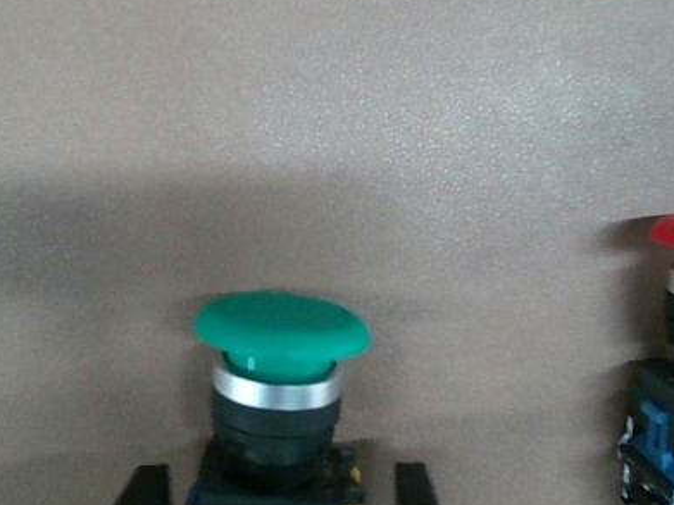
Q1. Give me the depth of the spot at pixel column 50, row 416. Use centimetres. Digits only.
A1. 16.2

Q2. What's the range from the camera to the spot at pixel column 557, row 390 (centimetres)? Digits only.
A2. 17.0

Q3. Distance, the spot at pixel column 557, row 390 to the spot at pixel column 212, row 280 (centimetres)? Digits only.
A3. 9.1

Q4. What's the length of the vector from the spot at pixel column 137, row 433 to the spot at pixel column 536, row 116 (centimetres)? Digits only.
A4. 12.5

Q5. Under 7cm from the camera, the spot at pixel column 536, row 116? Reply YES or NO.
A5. NO

